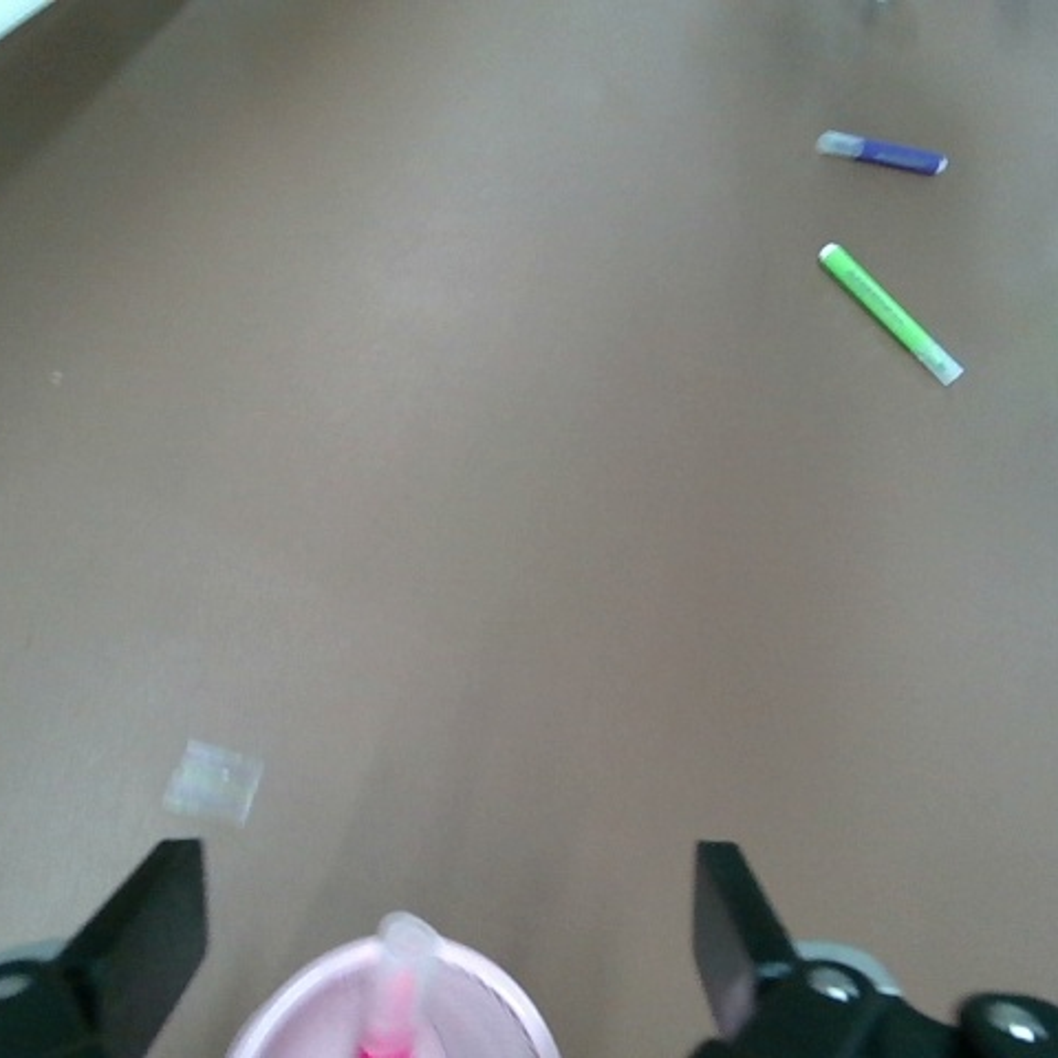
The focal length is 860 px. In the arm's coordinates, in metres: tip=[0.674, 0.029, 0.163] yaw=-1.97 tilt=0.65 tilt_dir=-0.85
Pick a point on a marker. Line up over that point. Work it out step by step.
Marker: pixel (397, 981)
Going straight down, the gripper lands at: (338, 921)
Gap right in the picture ≈ 0.014 m
Gap up in the picture ≈ -0.019 m
Picture right, in the arm's axes = (cos(yaw), sin(yaw)) = (cos(-1.97), sin(-1.97)) = (-0.389, -0.921)
Picture up, in the arm's axes = (-sin(yaw), cos(yaw)) = (0.921, -0.389)
Move = gap right · picture right + gap up · picture up = 0.014 · (-0.389, -0.921) + (-0.019) · (0.921, -0.389) = (-0.023, -0.006) m
New position = tip + move = (0.674, 0.029) + (-0.023, -0.006) = (0.651, 0.023) m
Distance to move = √((-0.023)² + (-0.006)²) = 0.024 m
Lined up before the move (within 0.02 m)? 0.024 ≥ 0.02, so no
